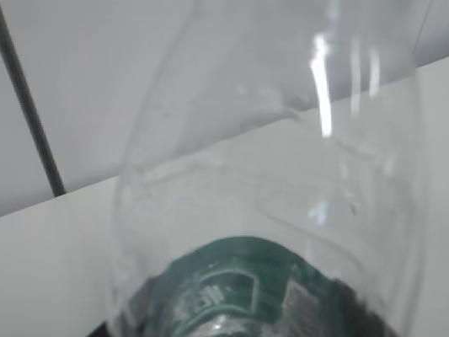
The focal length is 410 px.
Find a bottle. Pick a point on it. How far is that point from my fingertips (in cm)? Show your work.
Where the fingertips would meet: pixel (247, 297), depth ≈ 12.0 cm
Bottle: pixel (270, 194), depth ≈ 31.3 cm
Forward = object depth − fingertip depth = 31.3 − 12.0 = 19.3 cm
Right of the fingertips ≈ 2.1 cm
Down from the fingertips ≈ -2.7 cm
Distance = √(forward² + right² + down²) = √(19.3² + 2.1² + (-2.7)²) = 19.6 cm
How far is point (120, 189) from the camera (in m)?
0.310
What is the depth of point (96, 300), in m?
0.248
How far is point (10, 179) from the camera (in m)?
0.286
